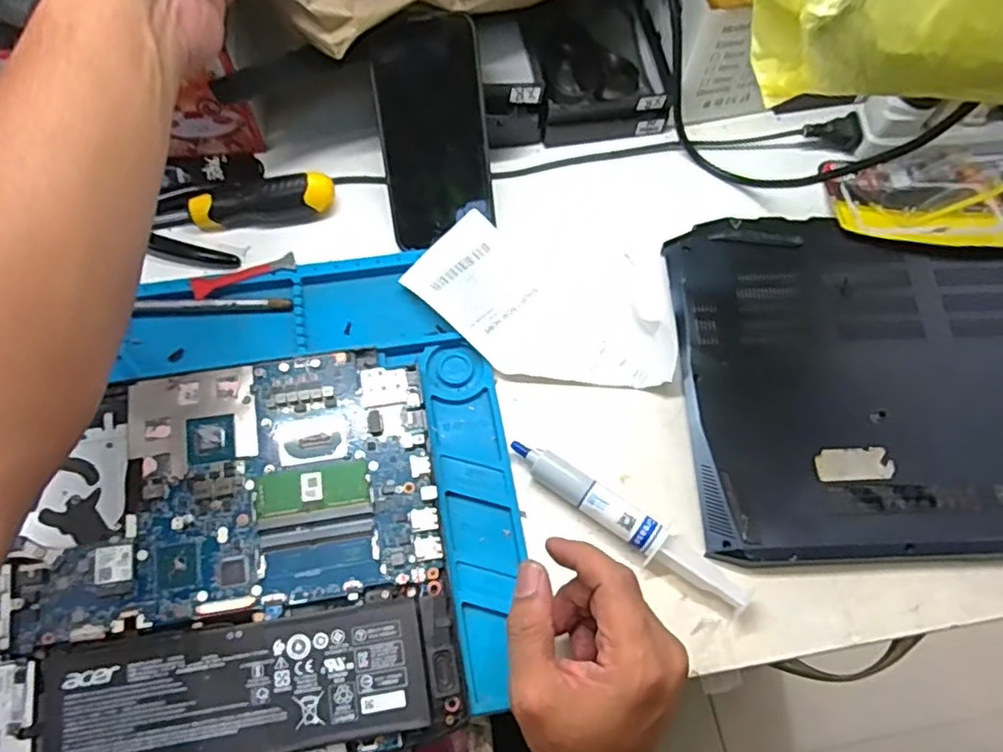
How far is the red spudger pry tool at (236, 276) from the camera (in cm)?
45.1
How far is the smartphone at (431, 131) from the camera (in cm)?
44.0
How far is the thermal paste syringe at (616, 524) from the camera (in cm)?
39.6
